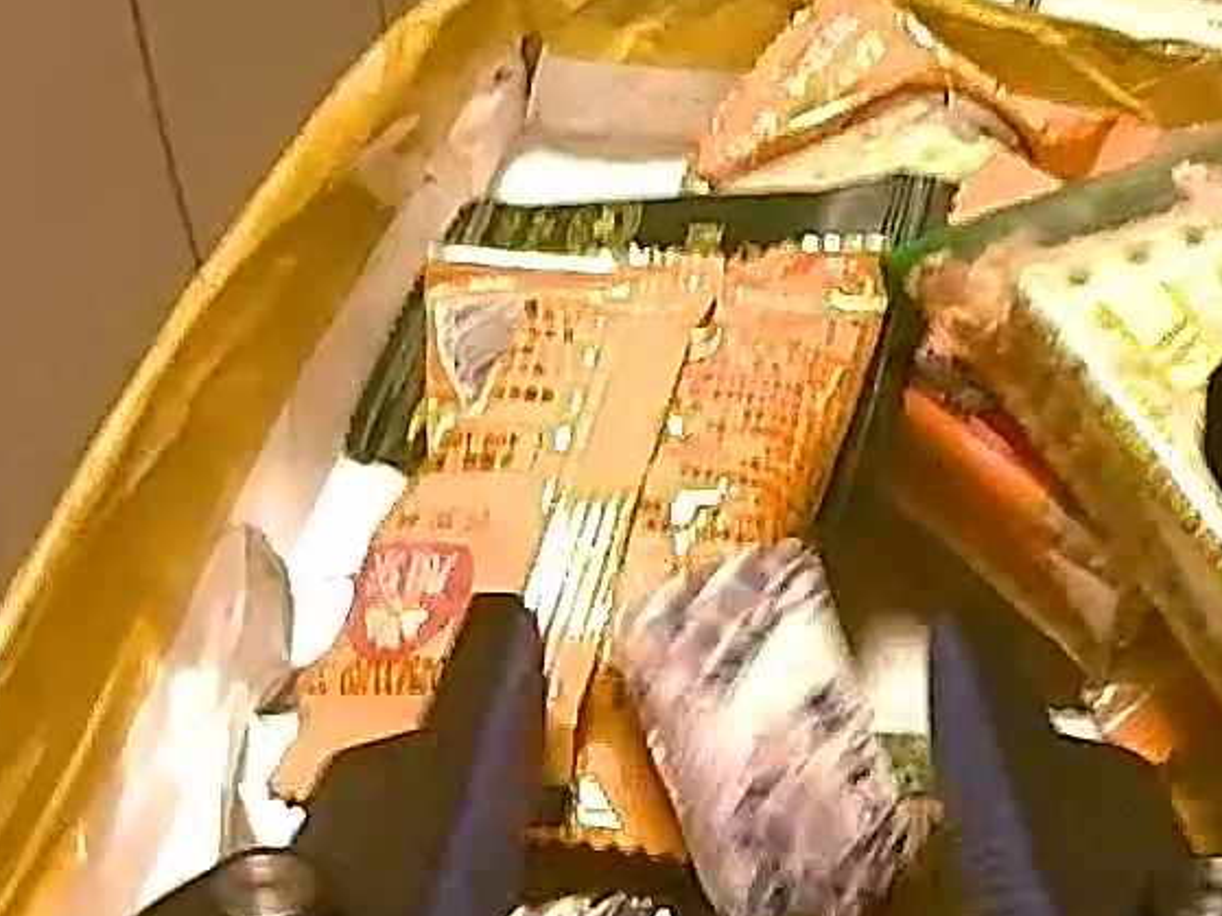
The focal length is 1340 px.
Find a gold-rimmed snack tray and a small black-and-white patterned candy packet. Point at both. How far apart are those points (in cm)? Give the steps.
Gold-rimmed snack tray: at (143, 523), depth ≈ 15.6 cm
Small black-and-white patterned candy packet: at (766, 742), depth ≈ 11.7 cm
Offset across the image ≈ 7.8 cm
Depth offset = 15.6 − 11.7 = 3.9 cm
Total distance = √(offset across the image² + depth offset²) = √(7.8² + 3.9²) = 8.7 cm
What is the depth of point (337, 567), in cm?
19.7
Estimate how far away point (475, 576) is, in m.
0.145
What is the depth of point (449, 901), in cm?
7.9
